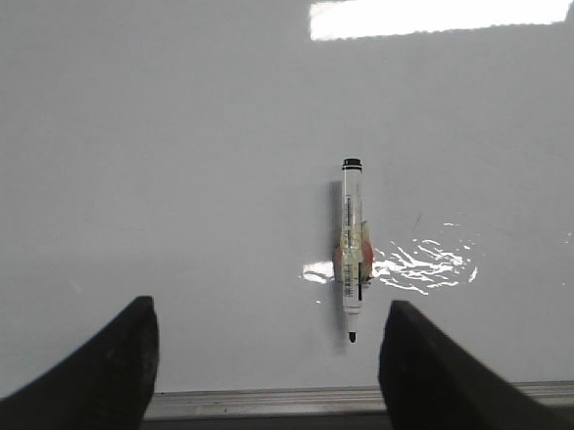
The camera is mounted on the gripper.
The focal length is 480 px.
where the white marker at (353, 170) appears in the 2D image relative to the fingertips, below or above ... above
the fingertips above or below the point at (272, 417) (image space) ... above
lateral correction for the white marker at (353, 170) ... right
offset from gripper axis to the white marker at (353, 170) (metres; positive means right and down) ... 0.065, 0.039
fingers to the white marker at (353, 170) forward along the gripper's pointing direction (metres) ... 0.251
